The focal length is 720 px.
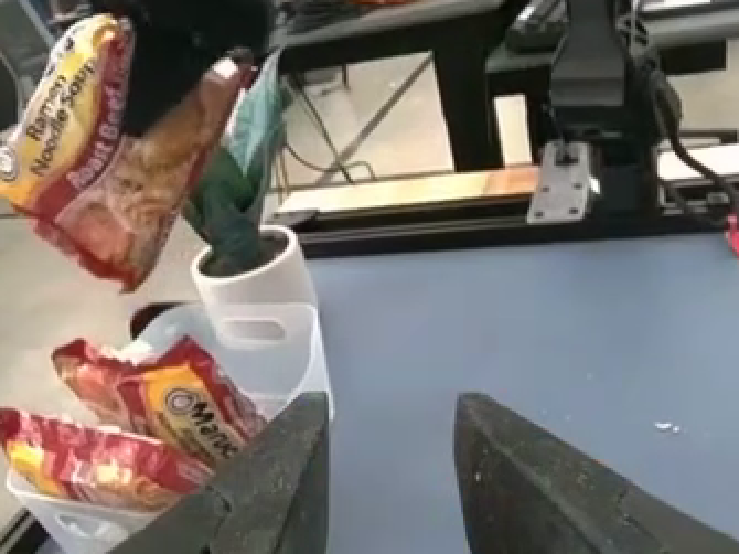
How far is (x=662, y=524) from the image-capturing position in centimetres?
6.7

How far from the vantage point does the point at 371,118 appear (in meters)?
3.740

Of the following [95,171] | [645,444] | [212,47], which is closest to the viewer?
[212,47]

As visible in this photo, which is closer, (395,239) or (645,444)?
(645,444)

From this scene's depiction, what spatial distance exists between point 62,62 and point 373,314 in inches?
13.43

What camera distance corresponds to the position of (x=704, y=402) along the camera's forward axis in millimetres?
447

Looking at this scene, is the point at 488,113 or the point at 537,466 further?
the point at 488,113

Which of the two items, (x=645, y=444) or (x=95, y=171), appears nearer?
(x=95, y=171)

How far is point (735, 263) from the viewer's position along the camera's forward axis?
56.6cm

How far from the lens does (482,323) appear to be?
576 millimetres

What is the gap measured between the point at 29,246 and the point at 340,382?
3.445 metres

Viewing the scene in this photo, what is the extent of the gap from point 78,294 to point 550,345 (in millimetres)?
2713

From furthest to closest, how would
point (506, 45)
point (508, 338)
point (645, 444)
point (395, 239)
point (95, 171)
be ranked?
point (506, 45) > point (395, 239) > point (508, 338) > point (645, 444) > point (95, 171)

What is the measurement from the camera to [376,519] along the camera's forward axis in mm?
423

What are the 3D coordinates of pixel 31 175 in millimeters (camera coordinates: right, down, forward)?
(-173, -52, 358)

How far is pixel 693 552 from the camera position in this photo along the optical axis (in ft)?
0.202

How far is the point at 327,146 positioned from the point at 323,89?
972 millimetres

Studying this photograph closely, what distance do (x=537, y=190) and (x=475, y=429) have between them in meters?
0.636

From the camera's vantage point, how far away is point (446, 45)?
3.342ft

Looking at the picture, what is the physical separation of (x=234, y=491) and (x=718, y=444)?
1.347 feet

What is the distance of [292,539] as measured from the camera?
0.067 metres

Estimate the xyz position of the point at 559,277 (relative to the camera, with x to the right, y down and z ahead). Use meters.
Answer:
(0.157, 0.000, 0.608)

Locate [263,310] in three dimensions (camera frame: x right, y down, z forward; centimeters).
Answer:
(-7.8, 2.4, 51.7)
